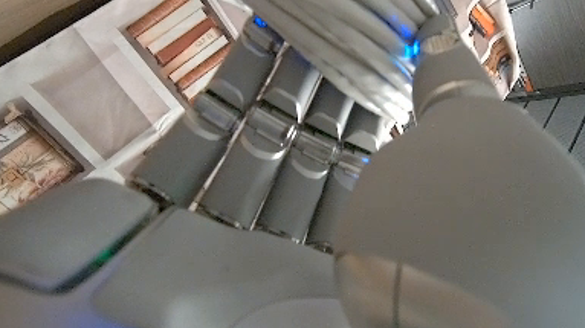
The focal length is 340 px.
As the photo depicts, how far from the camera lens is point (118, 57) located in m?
0.593

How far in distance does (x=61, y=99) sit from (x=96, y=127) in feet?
0.193

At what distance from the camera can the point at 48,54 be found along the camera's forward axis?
55.4 centimetres

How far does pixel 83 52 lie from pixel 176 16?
6.10 inches

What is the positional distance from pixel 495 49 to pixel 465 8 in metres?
0.197

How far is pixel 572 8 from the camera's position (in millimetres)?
1515

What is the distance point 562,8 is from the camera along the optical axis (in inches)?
60.92

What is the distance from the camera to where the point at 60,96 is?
0.572 m

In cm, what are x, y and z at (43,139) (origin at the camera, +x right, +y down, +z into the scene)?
(-37.7, -3.7, 57.3)

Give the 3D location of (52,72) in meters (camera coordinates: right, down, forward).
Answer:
(-0.359, -0.131, 0.561)

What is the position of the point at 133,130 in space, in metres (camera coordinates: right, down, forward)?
(-0.265, -0.055, 0.614)

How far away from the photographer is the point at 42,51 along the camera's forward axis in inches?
21.65

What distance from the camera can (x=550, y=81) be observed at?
72.51 inches

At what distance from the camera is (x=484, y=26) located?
1007 millimetres

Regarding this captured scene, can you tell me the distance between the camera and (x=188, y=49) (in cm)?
63.9

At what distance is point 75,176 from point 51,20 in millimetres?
224
